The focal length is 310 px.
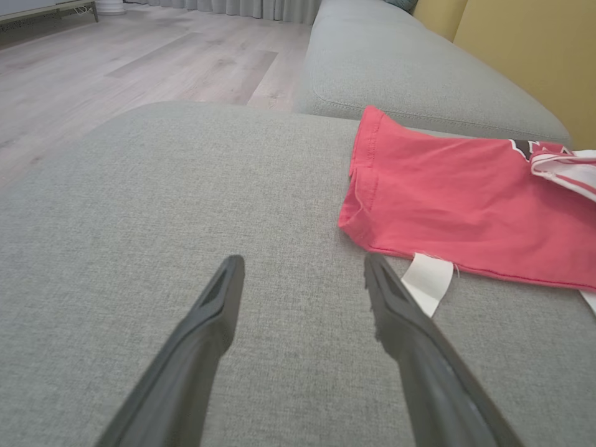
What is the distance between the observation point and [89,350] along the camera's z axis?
5.74 inches

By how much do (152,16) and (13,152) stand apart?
247.2cm

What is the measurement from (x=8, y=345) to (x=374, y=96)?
0.587m

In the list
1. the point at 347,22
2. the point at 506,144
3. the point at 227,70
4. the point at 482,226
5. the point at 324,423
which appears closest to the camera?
the point at 324,423

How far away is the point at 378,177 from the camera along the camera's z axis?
22.9 cm

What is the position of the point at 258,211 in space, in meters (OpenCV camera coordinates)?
(-0.029, -0.009, 0.225)

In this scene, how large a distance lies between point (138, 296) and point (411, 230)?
177mm

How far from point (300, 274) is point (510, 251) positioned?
0.473ft

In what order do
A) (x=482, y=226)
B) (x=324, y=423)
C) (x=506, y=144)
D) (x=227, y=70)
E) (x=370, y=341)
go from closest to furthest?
(x=324, y=423)
(x=370, y=341)
(x=482, y=226)
(x=506, y=144)
(x=227, y=70)

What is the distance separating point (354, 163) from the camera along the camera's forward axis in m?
0.281

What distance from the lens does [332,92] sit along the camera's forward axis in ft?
1.902

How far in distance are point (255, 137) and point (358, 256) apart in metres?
0.186

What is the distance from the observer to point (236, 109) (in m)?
0.393

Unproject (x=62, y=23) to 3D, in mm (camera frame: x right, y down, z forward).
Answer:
(-1738, -1478, 2234)

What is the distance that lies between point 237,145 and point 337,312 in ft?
0.660

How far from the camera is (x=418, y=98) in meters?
0.570

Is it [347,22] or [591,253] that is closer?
[591,253]

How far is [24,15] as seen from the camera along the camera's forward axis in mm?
1763

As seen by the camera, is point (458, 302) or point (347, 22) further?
point (347, 22)

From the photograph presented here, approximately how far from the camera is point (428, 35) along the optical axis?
1.114 metres

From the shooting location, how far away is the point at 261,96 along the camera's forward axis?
145.7 cm

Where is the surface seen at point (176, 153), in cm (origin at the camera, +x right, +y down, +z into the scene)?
(-11.2, -6.4, 28.4)

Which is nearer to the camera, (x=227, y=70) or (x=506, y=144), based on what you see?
(x=506, y=144)
